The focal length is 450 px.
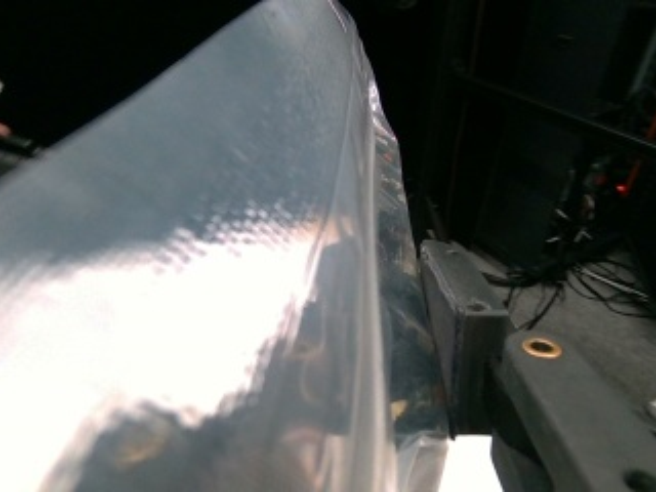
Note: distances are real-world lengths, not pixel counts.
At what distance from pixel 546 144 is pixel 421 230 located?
21.42 inches

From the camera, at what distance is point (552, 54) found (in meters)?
1.35

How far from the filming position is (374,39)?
1.41 m

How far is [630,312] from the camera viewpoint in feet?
5.34

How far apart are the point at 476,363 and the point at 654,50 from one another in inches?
78.44

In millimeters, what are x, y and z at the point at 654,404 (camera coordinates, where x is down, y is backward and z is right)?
(468, -1251, 962)

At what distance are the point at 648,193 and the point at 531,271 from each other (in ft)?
1.98

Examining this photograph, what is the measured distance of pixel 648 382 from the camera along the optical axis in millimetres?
1357

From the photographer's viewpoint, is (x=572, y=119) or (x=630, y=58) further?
(x=630, y=58)

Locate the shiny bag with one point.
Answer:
(173, 285)

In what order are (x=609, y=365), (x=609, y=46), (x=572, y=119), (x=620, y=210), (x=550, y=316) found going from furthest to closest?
1. (x=620, y=210)
2. (x=550, y=316)
3. (x=609, y=365)
4. (x=609, y=46)
5. (x=572, y=119)

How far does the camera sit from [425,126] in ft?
5.08

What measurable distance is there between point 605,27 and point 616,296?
1.02 metres

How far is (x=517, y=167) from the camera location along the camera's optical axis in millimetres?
1626

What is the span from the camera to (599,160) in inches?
66.71

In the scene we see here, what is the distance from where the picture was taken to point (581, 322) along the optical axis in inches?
62.31

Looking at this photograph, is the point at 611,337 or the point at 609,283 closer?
the point at 611,337

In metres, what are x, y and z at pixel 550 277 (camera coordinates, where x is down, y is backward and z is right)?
(0.128, -1.742, 0.895)
